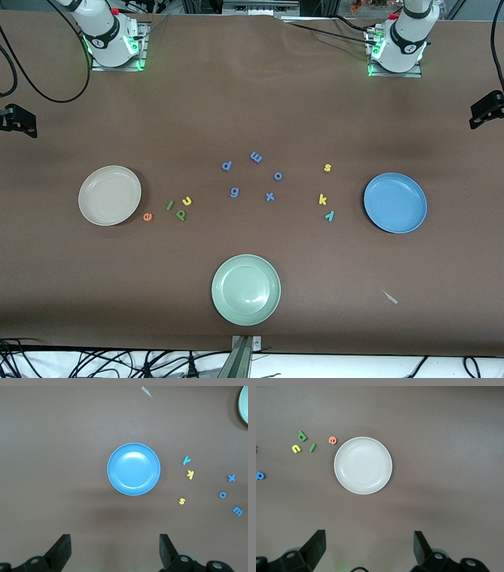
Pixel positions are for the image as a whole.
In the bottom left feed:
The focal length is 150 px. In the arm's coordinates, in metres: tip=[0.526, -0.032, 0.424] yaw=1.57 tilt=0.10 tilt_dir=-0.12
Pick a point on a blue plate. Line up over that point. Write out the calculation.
Blue plate: at (133, 468)
Spot straight below the gripper: (123, 476)
Gap right in the picture ≈ 0.039 m
Gap up in the picture ≈ 0.030 m
Picture right, in the arm's axes = (cos(yaw), sin(yaw)) = (cos(1.57), sin(1.57)) = (0.001, 1.000)
Picture up, in the arm's axes = (-sin(yaw), cos(yaw)) = (-1.000, 0.001)
Move = gap right × picture right + gap up × picture up = 0.039 × (0.001, 1.000) + 0.030 × (-1.000, 0.001) = (-0.030, 0.039) m
New position = tip + move = (0.526, -0.032) + (-0.030, 0.039) = (0.496, 0.007) m
Length of the move = √((-0.030)² + 0.039²) = 0.049 m
Lined up to begin with (within 0.02 m)? 0.049 ≥ 0.02, so no
